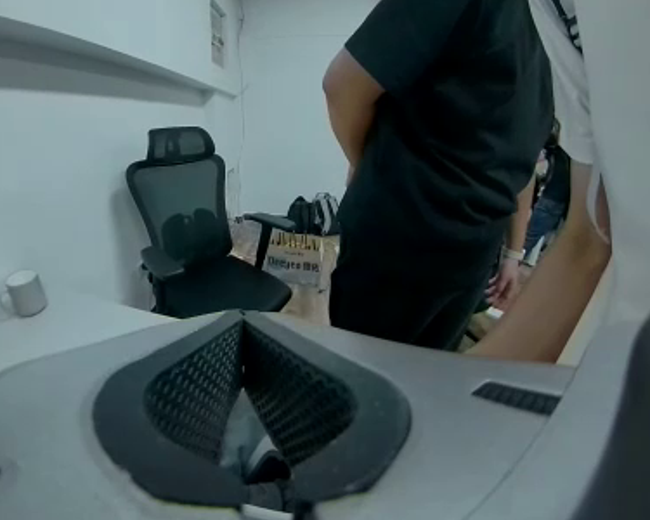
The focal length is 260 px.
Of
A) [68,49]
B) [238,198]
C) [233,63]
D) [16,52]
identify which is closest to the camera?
[16,52]

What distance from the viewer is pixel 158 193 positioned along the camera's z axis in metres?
1.024

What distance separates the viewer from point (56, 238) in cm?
60.4

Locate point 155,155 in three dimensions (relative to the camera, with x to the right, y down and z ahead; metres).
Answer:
(-0.757, -0.454, 0.951)

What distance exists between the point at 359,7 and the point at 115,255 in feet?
10.027

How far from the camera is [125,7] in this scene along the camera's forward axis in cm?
49.7

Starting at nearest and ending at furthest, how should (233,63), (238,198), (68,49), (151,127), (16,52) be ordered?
(16,52) → (68,49) → (151,127) → (233,63) → (238,198)

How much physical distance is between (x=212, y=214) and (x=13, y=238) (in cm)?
92.7

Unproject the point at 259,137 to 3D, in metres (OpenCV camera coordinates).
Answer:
(-0.637, -1.252, 2.456)

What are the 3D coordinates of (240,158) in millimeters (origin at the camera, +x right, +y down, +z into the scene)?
(-870, -1063, 2539)

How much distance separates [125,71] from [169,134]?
1.257 feet

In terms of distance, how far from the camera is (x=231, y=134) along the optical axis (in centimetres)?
223.8

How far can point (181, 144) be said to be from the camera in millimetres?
1032

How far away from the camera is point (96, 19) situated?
1.285ft

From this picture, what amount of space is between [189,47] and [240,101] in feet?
4.090

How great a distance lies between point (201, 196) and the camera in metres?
1.206

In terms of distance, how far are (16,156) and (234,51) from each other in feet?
7.699

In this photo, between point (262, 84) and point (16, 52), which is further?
point (262, 84)

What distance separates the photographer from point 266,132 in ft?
8.006

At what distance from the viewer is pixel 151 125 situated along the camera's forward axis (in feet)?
3.466

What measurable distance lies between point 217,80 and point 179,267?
1.714 m

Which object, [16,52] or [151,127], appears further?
[151,127]

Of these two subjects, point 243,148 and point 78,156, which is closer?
point 78,156
